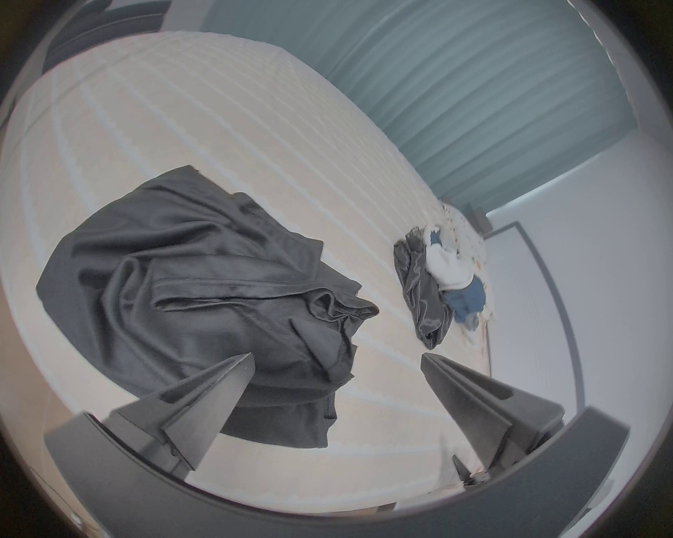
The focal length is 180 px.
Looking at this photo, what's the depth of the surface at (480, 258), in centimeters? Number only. 86.9
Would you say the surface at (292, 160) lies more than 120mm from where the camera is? Yes
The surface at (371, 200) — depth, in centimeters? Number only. 42.5
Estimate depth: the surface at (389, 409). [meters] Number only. 0.234
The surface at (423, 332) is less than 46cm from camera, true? Yes
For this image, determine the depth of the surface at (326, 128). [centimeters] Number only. 43.8
